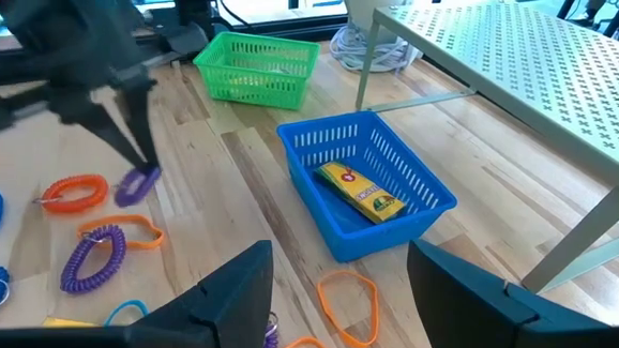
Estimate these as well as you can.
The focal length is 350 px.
To tow the purple coil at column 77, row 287 further from the centre of the photo, which side of it should the rope be tied to, right or left? Left.
If the gripper moved right, as seen from its wrist camera, would that carry it toward the purple coil? No.
